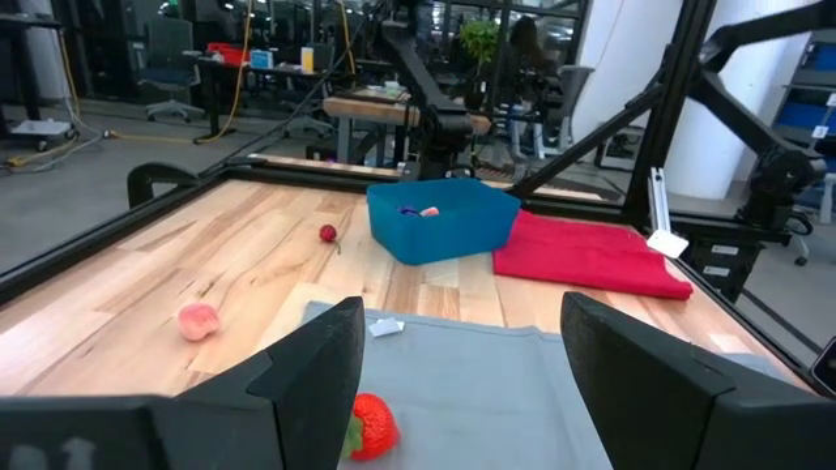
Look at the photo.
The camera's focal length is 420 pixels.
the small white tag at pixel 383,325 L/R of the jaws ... Left
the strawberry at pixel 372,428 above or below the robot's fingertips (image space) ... Below
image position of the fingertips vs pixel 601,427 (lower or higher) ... Higher
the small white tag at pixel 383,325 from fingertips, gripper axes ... Left 4.8 cm, then down 15.5 cm, then forward 24.7 cm
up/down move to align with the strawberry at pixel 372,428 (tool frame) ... Down 14.1 cm
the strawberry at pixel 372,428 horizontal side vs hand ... Left
